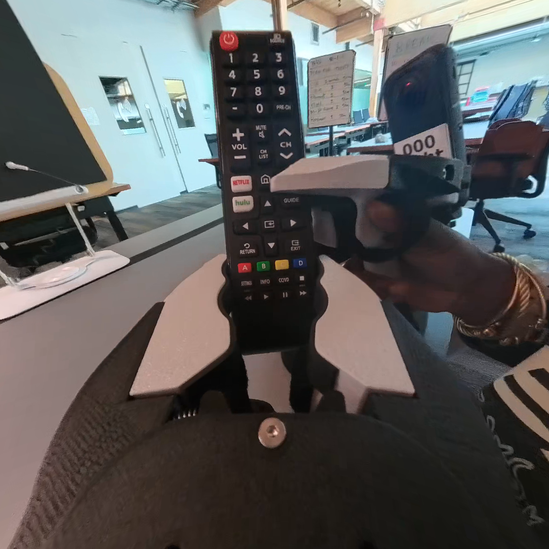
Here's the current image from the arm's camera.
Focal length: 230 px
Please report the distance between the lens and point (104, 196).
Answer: 1.514m
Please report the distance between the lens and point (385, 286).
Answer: 0.168m
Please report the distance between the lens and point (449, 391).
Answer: 0.061m
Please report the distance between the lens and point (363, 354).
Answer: 0.070m
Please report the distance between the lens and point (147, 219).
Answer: 3.623m
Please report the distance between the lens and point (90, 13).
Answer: 3.311m
